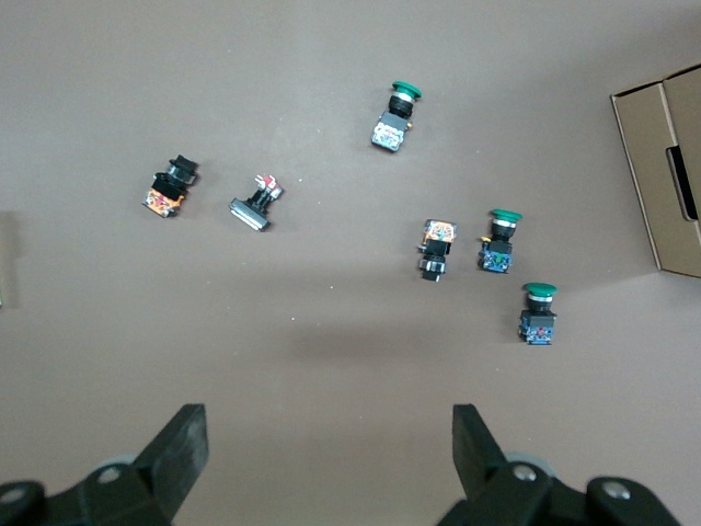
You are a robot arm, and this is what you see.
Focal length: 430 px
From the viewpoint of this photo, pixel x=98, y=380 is 22.5 inches away.
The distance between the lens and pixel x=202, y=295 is 21.9 inches.
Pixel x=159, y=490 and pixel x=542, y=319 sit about 20.4 inches from each other.
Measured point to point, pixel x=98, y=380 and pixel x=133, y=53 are 16.8 inches apart.
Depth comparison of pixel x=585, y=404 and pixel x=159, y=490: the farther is pixel x=585, y=404.
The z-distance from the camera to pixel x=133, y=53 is 20.2 inches.
